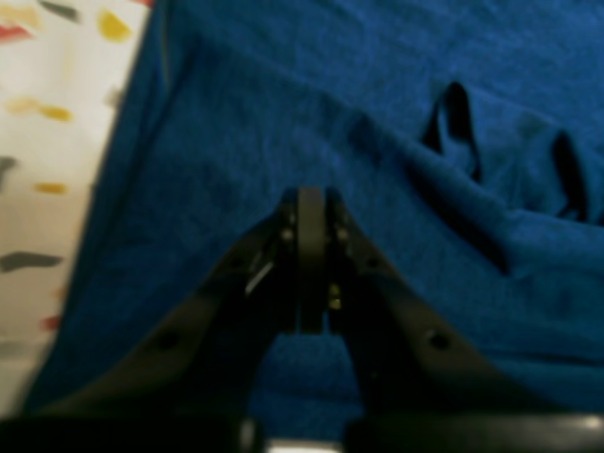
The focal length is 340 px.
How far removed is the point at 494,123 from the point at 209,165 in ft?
0.476

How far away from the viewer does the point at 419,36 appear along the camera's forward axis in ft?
0.607

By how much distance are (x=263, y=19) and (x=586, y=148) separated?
0.204 metres

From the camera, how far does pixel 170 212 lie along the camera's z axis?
142 millimetres

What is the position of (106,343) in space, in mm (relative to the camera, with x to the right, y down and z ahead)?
(-74, 45, 130)

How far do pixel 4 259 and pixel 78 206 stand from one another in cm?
3.1

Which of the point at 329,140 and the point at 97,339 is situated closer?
the point at 97,339

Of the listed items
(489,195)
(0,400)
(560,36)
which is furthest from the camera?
(560,36)

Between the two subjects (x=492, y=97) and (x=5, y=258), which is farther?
(x=492, y=97)

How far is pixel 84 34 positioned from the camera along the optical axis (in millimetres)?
146

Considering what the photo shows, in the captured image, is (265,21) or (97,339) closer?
(97,339)

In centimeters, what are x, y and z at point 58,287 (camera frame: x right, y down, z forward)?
(-9.4, 2.4, 13.2)

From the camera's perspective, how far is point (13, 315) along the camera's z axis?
0.127 metres

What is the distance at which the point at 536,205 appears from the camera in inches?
6.97

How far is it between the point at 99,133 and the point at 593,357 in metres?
0.271

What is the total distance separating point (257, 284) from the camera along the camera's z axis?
0.082 metres

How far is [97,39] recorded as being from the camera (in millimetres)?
148

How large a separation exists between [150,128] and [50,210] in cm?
5.0

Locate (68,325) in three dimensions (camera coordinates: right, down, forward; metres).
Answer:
(-0.087, 0.037, 0.129)

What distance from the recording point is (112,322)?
131mm

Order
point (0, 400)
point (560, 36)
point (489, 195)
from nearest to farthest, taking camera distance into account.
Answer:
point (0, 400), point (489, 195), point (560, 36)

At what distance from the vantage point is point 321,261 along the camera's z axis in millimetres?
96

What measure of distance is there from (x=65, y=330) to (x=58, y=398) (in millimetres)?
23
